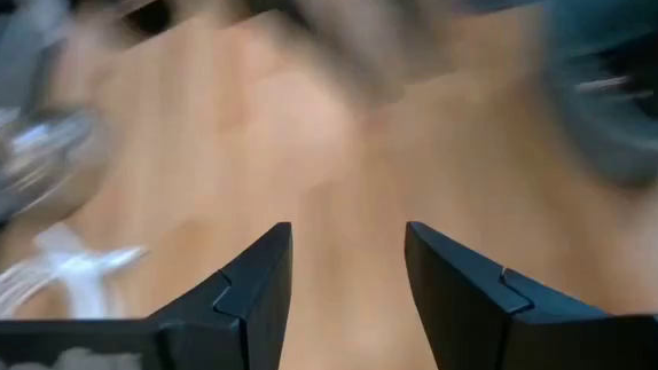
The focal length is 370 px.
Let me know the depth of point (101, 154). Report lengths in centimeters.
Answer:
36.5cm
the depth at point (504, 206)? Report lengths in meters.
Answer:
0.261m
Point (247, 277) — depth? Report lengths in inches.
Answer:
2.9in
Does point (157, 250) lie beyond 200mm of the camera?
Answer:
yes
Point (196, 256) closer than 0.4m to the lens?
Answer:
yes
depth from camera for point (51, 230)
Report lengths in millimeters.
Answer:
326mm
